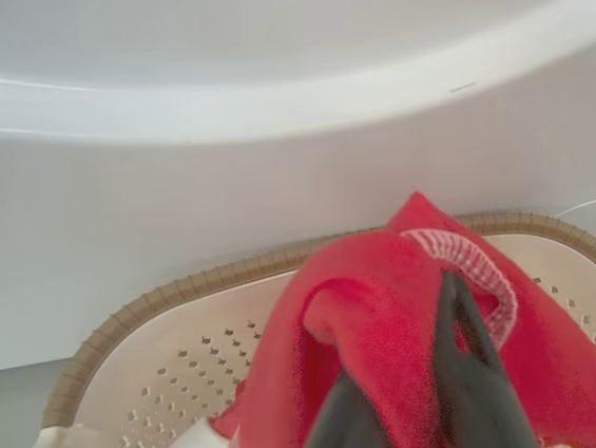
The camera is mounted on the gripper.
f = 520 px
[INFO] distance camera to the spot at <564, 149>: 25.5cm
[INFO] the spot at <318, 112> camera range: 22.1cm
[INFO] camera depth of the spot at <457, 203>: 28.7cm
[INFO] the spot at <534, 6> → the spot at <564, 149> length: 9.7cm
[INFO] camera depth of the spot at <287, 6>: 19.6cm
